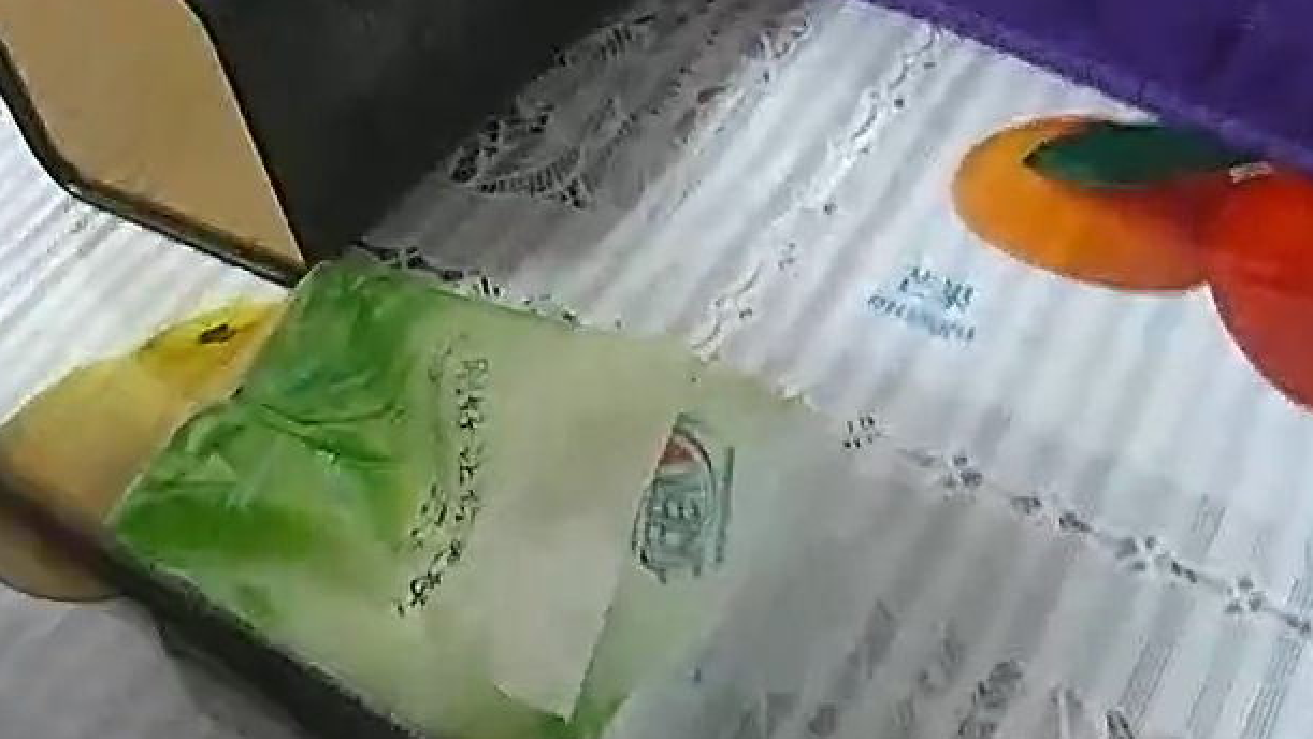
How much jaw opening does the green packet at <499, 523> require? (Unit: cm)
about 4.9 centimetres
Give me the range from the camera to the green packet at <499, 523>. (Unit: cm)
about 14.4 centimetres
